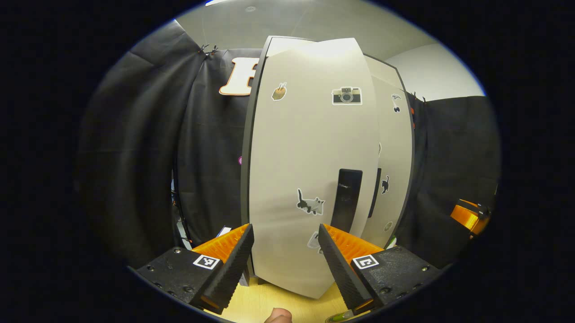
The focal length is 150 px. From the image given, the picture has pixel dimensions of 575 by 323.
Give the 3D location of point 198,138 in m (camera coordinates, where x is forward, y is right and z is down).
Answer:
(0.607, -0.436, -0.141)

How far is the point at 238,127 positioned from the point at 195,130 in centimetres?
22.7

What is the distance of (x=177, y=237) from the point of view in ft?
1.70

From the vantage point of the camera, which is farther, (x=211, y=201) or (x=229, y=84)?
(x=211, y=201)

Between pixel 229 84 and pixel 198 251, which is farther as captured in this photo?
pixel 229 84

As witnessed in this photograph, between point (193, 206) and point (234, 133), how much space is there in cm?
48.2

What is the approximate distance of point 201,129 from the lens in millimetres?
607

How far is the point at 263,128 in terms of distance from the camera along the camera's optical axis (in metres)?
0.29

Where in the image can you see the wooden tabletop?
(251, 305)

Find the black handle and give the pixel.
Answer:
(348, 200)

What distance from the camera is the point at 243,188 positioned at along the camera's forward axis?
0.31m

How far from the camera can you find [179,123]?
52.6 cm

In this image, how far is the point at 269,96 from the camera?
0.28m

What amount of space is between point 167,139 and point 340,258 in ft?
2.34

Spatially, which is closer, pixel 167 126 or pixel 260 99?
pixel 260 99

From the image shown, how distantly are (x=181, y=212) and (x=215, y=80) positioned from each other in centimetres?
82.8

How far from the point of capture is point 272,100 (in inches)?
10.98

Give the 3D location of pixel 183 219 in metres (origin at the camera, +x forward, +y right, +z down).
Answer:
(0.586, -0.572, 0.354)

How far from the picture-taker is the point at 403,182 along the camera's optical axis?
0.30m
